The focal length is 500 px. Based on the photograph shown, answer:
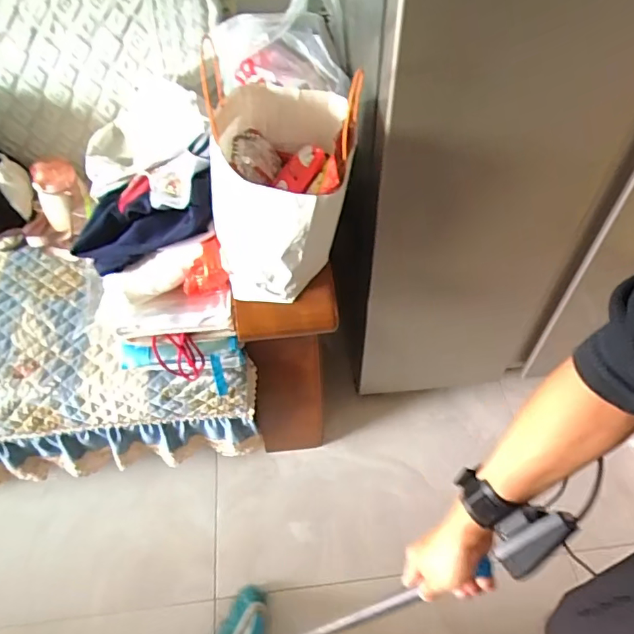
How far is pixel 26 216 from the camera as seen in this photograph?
1.229 m

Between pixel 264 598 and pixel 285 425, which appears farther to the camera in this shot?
pixel 285 425

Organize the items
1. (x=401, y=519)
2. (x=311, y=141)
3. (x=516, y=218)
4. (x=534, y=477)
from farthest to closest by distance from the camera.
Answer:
(x=401, y=519) → (x=516, y=218) → (x=311, y=141) → (x=534, y=477)

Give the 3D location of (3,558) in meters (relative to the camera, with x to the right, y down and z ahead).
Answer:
(-0.724, 0.557, 1.161)

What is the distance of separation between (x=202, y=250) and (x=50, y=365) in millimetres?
405

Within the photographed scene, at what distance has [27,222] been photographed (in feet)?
4.039

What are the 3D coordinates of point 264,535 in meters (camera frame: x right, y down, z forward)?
(-0.125, 0.522, 1.197)

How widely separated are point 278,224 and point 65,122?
0.764 metres

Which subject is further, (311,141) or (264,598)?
(264,598)

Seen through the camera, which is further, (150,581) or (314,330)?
(150,581)

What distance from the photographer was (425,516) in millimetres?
1135

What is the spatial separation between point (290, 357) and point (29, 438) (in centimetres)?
56.9

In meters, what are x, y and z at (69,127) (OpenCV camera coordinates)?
(-0.579, -0.445, 1.176)

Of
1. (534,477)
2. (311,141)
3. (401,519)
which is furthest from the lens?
(401,519)

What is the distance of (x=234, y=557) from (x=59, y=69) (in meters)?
1.167

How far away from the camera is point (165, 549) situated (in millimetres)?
1117

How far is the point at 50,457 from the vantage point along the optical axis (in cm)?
112.7

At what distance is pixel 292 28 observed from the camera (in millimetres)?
988

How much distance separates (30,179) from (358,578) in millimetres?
1202

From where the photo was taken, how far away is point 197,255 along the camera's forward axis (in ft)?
2.918

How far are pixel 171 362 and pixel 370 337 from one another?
506 mm

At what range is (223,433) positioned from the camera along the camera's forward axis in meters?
1.127

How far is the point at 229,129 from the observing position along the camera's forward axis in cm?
83.0
